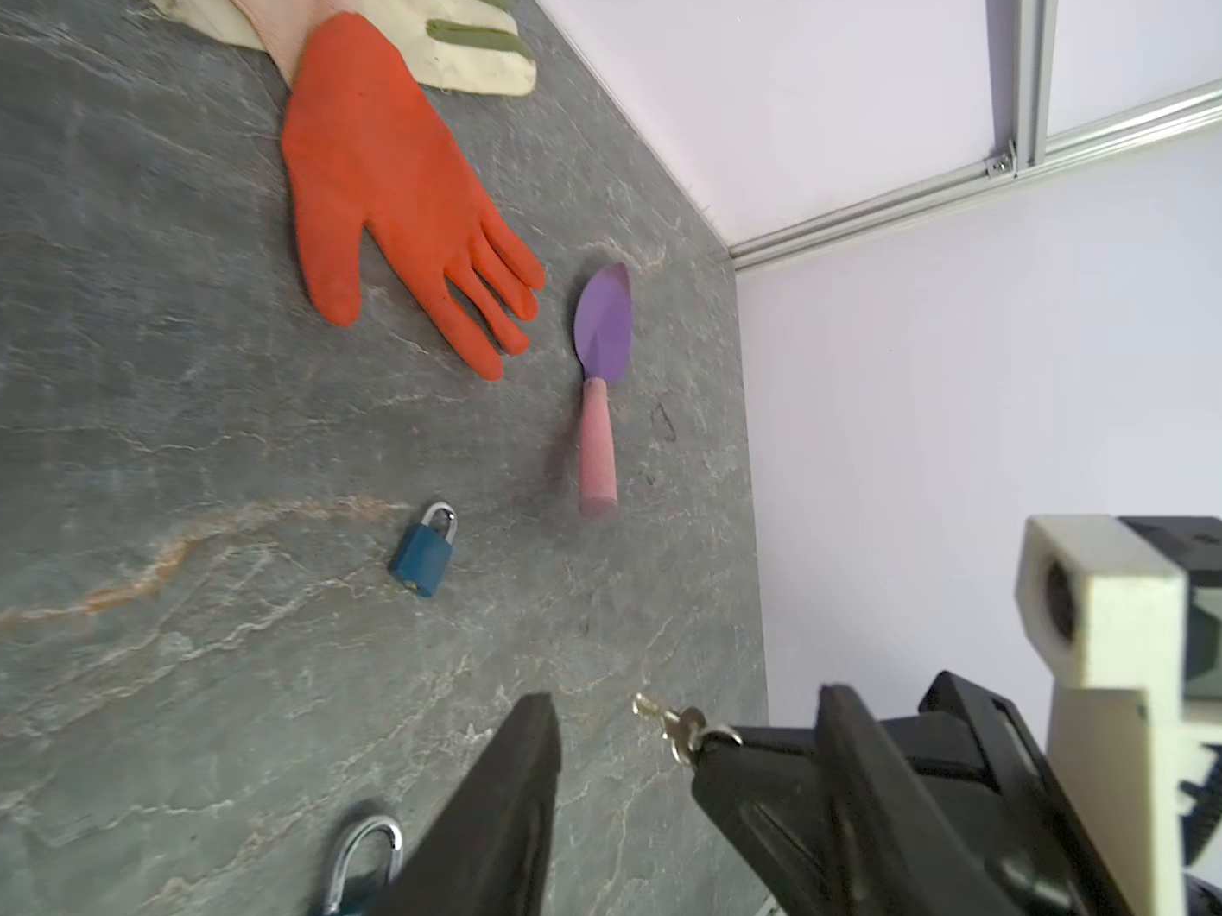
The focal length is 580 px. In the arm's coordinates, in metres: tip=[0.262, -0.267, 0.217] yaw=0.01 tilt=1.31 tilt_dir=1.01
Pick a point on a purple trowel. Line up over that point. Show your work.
Purple trowel: at (601, 333)
Going straight down, the gripper lands at: (62, 734)
Offset right in the picture ≈ 0.232 m
Offset up in the picture ≈ 0.261 m
Picture right, in the arm's axes = (cos(yaw), sin(yaw)) = (cos(0.01), sin(0.01)) = (1.000, 0.010)
Picture up, in the arm's axes = (-sin(yaw), cos(yaw)) = (-0.010, 1.000)
Move = offset right × picture right + offset up × picture up = 0.232 × (1.000, 0.010) + 0.261 × (-0.010, 1.000) = (0.229, 0.263) m
New position = tip + move = (0.262, -0.267) + (0.229, 0.263) = (0.491, -0.004) m
Length of the move = √(0.229² + 0.263²) = 0.349 m
Lined up before moving (within 0.02 m)? 0.349 ≥ 0.02, so no
